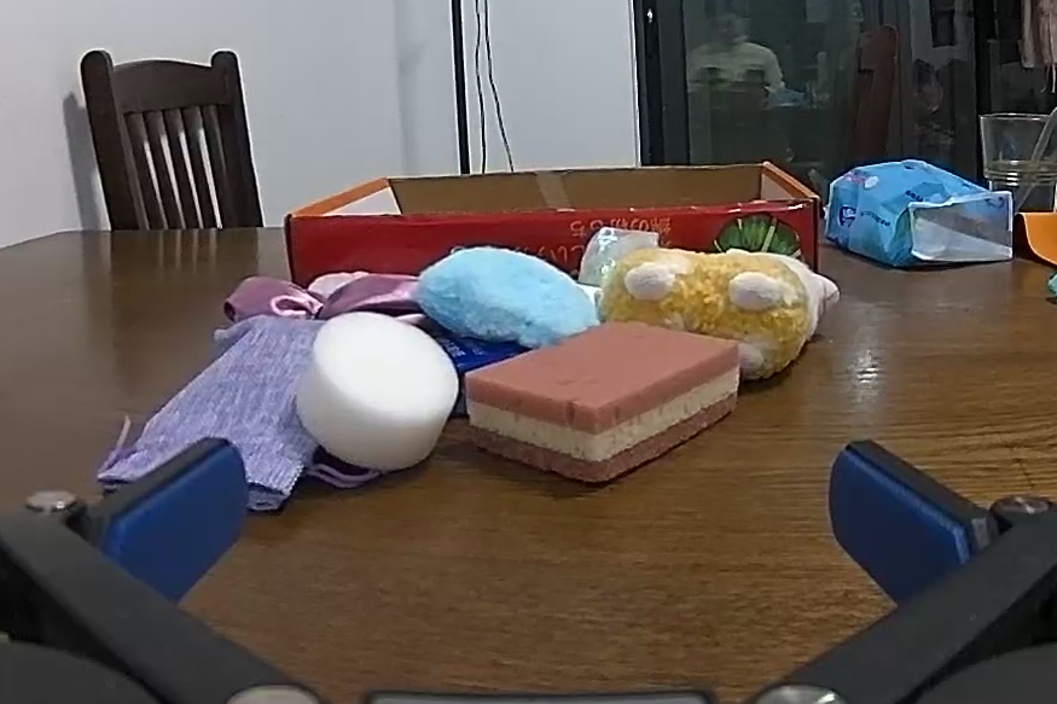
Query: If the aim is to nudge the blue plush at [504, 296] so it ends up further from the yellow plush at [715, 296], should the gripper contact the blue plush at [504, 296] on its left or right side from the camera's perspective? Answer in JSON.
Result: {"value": "right"}
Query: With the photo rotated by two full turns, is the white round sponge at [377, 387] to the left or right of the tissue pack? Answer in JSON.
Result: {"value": "left"}
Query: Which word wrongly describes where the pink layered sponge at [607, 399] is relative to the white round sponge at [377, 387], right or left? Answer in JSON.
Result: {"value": "left"}
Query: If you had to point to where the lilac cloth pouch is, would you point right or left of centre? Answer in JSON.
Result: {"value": "left"}
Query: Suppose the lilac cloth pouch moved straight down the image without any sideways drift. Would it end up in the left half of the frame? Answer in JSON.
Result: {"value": "yes"}
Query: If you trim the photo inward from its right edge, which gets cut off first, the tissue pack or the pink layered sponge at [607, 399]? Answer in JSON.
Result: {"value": "the tissue pack"}
